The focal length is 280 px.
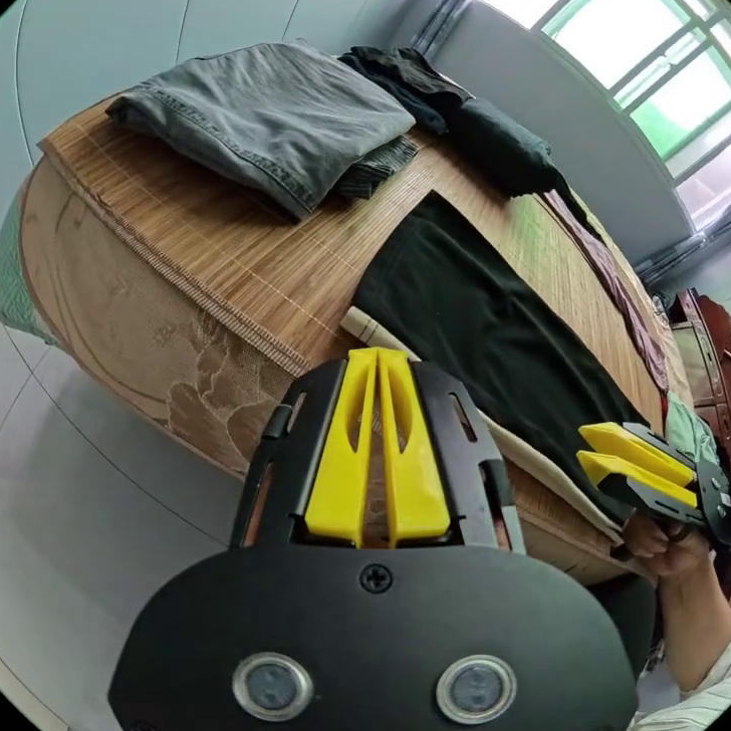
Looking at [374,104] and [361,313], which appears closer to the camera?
[361,313]

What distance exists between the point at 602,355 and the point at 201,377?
0.760 metres

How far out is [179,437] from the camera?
0.280 metres

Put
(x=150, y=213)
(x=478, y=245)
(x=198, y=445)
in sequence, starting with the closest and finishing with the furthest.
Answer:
(x=150, y=213)
(x=198, y=445)
(x=478, y=245)

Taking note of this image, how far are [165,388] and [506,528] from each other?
29.8cm

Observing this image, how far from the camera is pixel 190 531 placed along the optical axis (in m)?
0.614

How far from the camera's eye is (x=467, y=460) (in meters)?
0.076

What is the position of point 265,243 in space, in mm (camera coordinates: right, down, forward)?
(-94, -113, 241)

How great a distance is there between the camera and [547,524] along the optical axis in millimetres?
270

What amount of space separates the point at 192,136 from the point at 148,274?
0.149m

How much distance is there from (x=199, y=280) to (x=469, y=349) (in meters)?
0.272

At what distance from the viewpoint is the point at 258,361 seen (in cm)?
21.3

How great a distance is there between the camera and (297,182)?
23.3cm

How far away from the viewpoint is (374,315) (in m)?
0.240

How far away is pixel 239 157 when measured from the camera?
0.685 ft

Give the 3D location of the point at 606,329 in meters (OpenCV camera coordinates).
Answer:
(0.659, -0.094, 0.599)

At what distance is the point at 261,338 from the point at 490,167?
0.663m

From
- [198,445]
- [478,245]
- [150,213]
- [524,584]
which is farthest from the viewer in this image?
[478,245]

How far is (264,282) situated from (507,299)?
1.020 ft

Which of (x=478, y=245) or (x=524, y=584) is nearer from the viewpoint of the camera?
(x=524, y=584)

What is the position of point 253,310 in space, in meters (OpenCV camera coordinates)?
(-0.089, -0.043, 0.213)

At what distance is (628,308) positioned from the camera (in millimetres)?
732

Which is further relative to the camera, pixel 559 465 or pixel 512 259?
pixel 512 259
